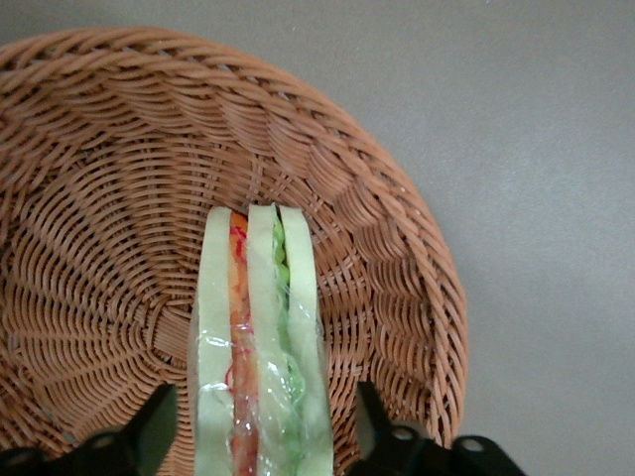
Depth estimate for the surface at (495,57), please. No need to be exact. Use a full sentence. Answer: The depth of the surface at (495,57) is 7 inches.
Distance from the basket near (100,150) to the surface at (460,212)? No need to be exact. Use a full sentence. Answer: From the surface at (460,212) to the basket near (100,150) it is 8 inches.
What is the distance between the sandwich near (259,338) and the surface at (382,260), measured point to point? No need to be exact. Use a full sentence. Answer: The vector from the sandwich near (259,338) to the surface at (382,260) has a length of 3 inches.
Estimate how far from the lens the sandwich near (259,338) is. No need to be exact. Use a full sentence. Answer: In camera coordinates, the sandwich near (259,338) has a depth of 6 inches.
